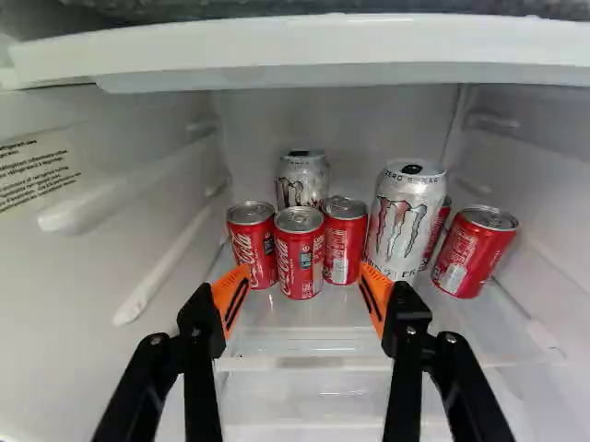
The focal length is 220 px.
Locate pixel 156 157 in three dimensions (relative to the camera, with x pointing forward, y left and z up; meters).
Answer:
(0.203, 0.138, 0.069)

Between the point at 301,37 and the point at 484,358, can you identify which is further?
the point at 484,358

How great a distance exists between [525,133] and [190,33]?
33.4 cm

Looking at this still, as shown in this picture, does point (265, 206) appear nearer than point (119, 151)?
No

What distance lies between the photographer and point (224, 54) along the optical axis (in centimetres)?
9.0

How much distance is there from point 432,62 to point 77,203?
20.8cm

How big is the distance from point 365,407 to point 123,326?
0.33m

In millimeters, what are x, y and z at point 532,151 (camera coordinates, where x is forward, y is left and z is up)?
(232, -246, 86)

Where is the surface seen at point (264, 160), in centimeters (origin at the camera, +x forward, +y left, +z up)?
(37.8, 7.0, 12.0)

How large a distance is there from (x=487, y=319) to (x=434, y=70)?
29.8 centimetres

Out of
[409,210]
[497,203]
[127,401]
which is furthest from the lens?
[497,203]

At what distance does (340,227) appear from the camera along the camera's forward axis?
0.797ft

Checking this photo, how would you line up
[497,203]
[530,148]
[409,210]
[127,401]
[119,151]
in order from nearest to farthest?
[127,401], [119,151], [409,210], [530,148], [497,203]

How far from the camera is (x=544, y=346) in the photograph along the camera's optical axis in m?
0.21

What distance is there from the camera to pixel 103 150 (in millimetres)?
151

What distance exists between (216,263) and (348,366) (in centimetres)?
22.2

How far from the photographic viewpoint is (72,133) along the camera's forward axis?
0.424 ft

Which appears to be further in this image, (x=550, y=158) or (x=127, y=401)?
(x=550, y=158)

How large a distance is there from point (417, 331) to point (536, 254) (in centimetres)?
22.4

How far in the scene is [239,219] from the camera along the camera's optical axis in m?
0.24

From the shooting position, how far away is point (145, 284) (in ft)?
0.62

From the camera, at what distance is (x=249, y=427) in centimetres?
29.5

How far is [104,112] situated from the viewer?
151 mm
